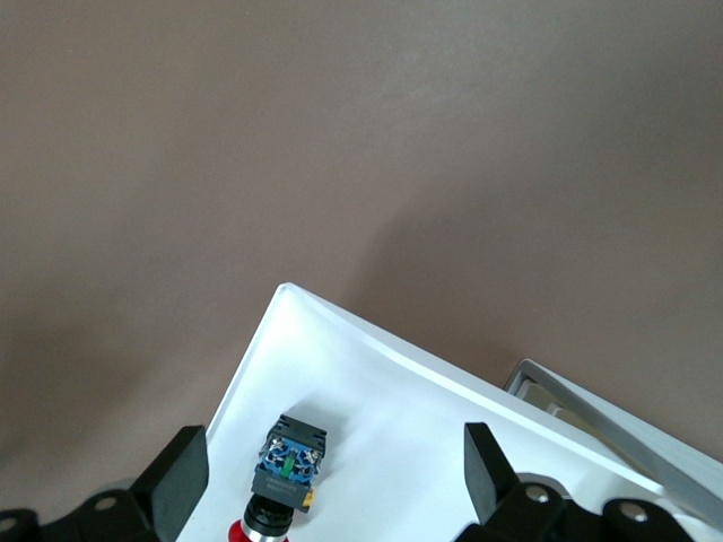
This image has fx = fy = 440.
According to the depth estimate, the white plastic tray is 28.2 cm from the camera.
